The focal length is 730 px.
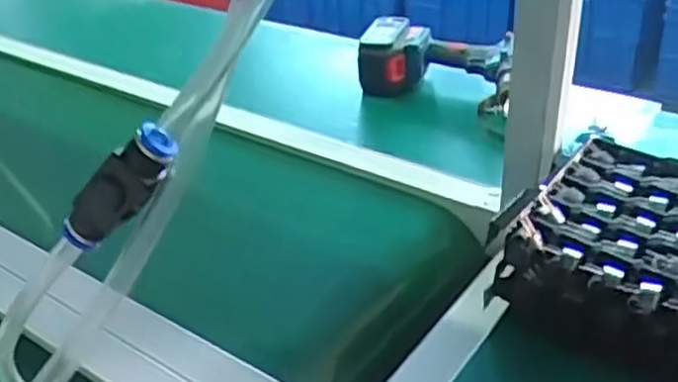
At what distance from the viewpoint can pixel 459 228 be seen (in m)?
0.79

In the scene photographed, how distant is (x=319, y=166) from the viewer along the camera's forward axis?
2.851 ft

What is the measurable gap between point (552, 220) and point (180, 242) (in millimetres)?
402

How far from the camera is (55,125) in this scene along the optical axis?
4.413ft

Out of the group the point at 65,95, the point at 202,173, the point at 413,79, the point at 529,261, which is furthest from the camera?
the point at 65,95

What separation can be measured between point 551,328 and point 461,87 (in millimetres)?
466

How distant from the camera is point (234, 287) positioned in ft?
2.68

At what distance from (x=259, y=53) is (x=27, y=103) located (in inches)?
18.50

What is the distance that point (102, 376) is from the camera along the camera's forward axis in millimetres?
605

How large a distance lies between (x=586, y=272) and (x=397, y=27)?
1.830 ft

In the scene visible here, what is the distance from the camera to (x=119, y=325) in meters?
0.64

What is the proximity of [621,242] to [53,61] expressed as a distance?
994 millimetres

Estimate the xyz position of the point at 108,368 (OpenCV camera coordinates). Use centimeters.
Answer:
(-19.3, 14.8, 60.8)

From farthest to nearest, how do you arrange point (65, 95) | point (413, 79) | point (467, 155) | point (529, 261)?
1. point (65, 95)
2. point (413, 79)
3. point (467, 155)
4. point (529, 261)

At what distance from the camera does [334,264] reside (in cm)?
80.0

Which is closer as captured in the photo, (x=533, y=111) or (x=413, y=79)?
(x=533, y=111)

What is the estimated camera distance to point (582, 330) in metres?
0.58

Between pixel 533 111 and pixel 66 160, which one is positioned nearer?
pixel 533 111

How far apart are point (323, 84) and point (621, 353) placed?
0.63 metres

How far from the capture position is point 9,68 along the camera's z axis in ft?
4.30

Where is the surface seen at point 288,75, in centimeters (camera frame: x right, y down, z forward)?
(-7.8, -17.6, 111.3)

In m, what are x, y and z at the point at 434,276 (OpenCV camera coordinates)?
(0.106, 0.095, 0.811)
